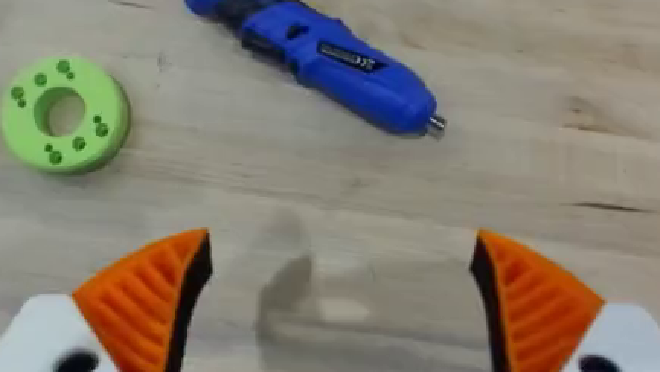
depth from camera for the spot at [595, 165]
43.6 centimeters
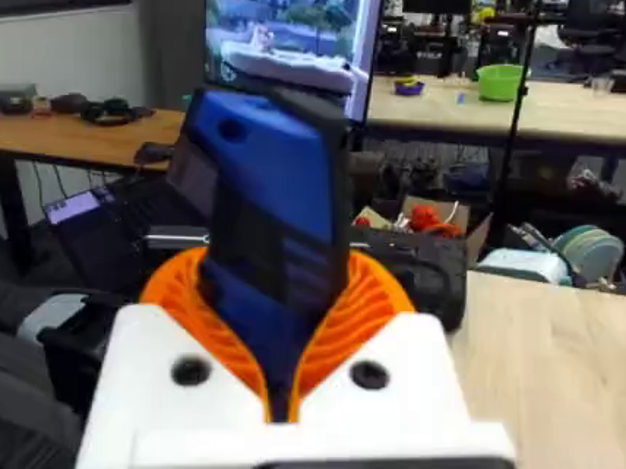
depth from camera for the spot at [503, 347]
70.9 centimeters
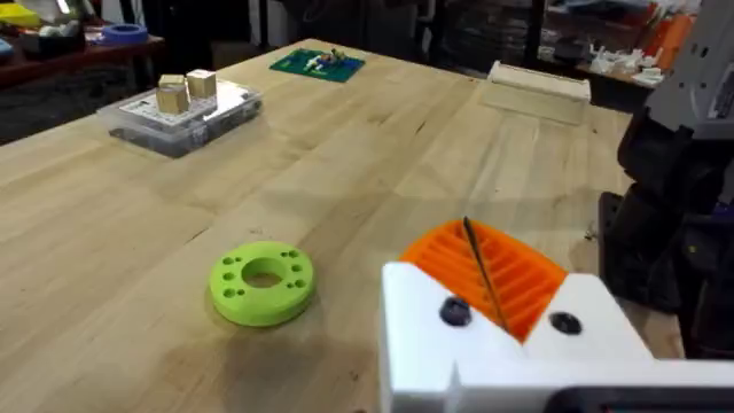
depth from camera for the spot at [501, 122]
73.3 centimeters
